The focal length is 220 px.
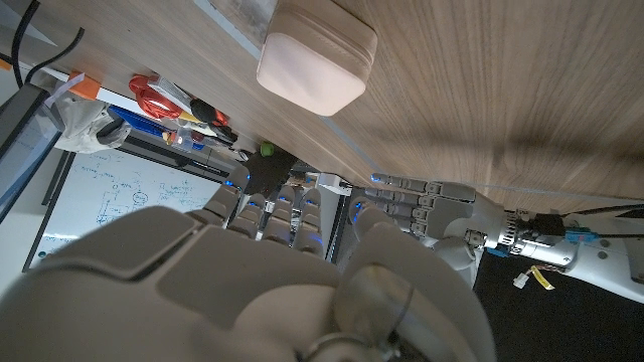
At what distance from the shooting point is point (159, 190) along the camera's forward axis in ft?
4.453

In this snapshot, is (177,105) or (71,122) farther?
(71,122)

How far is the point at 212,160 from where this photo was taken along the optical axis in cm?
155.7

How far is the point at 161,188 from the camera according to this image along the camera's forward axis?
1363 millimetres

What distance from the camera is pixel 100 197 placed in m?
1.192

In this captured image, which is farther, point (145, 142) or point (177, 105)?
point (145, 142)

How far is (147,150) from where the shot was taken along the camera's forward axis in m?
1.306

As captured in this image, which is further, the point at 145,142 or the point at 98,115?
the point at 145,142

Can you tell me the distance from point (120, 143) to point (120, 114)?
19.9 centimetres

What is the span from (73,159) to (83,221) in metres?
0.299

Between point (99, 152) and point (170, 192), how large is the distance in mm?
378

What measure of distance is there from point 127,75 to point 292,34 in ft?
1.770

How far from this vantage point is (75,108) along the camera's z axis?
880mm

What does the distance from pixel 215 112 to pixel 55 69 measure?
52.9 cm

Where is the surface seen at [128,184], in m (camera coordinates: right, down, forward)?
(-1.071, -0.010, 1.260)

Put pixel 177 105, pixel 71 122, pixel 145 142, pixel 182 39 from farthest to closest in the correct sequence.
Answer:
pixel 145 142 > pixel 71 122 > pixel 177 105 > pixel 182 39

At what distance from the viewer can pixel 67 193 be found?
3.679 ft

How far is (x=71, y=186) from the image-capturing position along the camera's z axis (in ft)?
3.700

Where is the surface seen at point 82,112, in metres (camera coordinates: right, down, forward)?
(-0.944, -0.275, 0.893)

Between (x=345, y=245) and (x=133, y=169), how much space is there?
1.338 meters

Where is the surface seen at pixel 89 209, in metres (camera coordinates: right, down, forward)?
(-1.200, 0.113, 1.169)

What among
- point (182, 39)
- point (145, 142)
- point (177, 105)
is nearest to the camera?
point (182, 39)

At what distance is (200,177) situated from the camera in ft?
4.945
